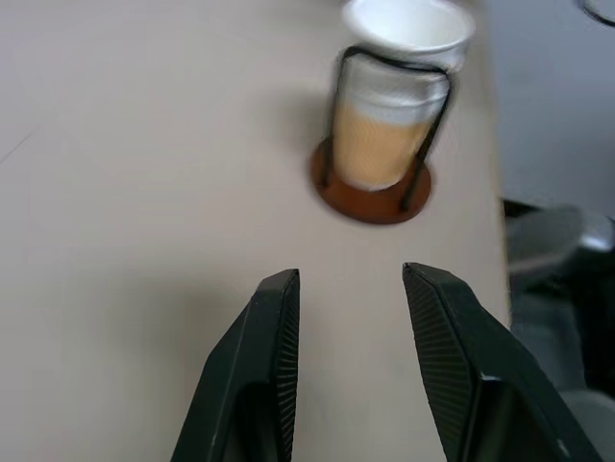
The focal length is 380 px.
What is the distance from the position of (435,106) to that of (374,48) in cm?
5.6

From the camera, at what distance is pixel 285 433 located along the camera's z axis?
2.72 inches

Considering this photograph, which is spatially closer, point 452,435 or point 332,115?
point 452,435

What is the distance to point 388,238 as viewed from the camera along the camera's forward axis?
28.1 cm

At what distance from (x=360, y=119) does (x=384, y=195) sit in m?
0.068

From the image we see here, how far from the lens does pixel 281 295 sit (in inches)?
3.11

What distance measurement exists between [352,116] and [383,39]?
53 mm

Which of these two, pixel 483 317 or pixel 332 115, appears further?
pixel 332 115

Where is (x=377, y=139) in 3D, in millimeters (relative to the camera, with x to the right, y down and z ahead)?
(47, -63, 256)

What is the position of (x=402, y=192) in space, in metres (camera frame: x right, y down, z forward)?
(0.074, -0.032, 0.296)

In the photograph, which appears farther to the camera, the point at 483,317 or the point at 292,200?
the point at 292,200

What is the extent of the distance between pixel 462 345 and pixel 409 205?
232 millimetres

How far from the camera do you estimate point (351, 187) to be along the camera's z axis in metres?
0.295

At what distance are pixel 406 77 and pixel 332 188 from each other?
10.1 centimetres

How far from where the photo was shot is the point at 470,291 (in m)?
0.077

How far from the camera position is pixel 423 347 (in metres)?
0.083

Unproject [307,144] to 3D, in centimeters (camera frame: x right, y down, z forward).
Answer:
(0.0, -7.6, 32.8)

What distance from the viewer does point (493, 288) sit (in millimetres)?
261

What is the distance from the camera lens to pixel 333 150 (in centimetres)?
28.6

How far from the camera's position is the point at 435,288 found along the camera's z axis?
7.8cm
